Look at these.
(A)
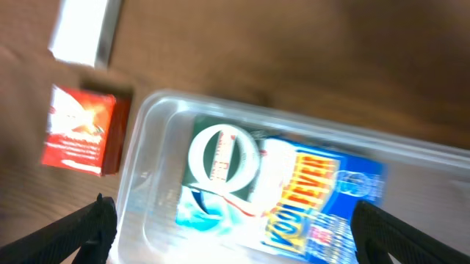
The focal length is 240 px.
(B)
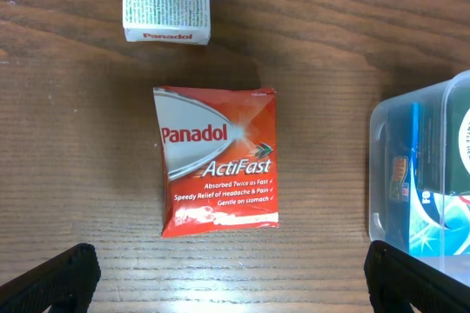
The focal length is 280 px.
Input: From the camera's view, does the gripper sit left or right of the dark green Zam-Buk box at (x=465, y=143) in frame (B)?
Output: Left.
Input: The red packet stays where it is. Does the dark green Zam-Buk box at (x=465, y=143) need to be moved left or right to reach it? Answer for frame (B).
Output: Left.
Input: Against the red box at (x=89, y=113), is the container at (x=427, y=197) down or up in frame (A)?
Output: Down.
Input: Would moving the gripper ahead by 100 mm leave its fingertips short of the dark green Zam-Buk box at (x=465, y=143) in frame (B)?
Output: No.
